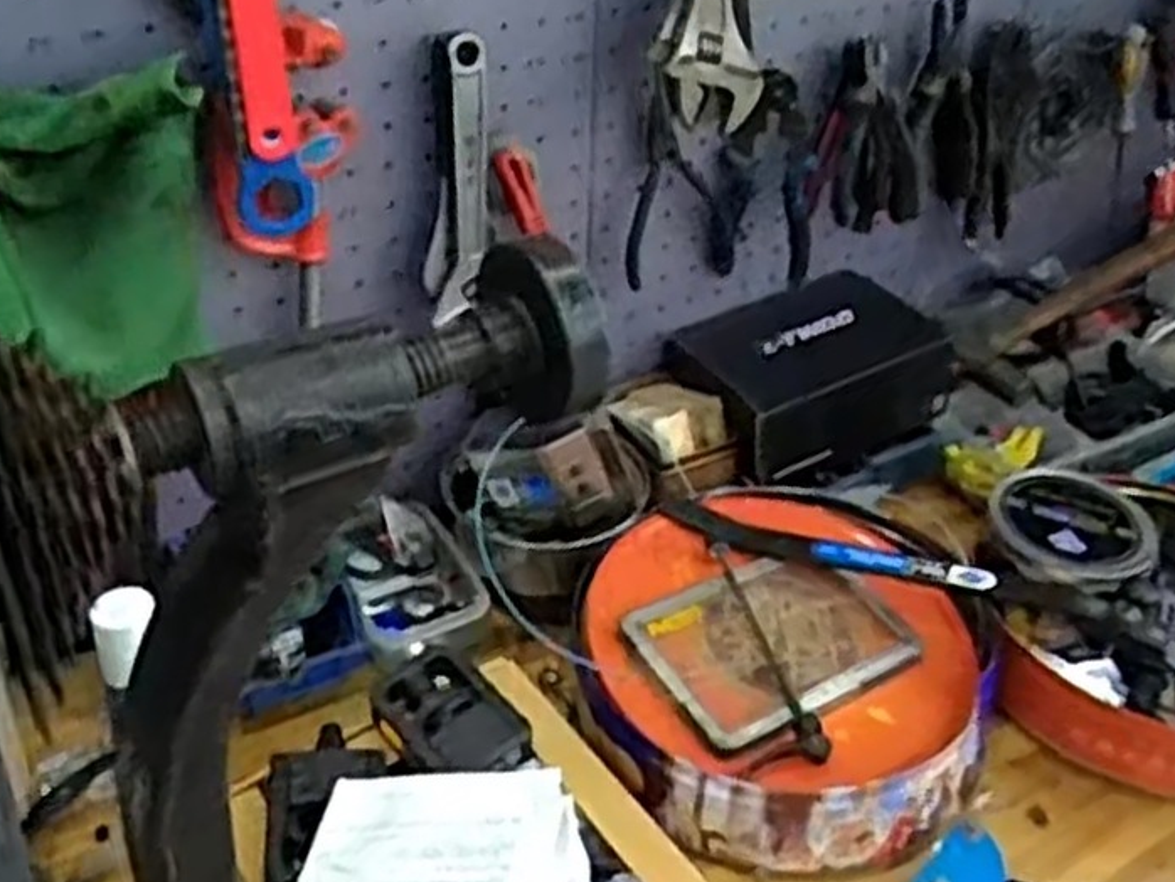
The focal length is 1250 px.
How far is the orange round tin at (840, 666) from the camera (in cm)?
88.4
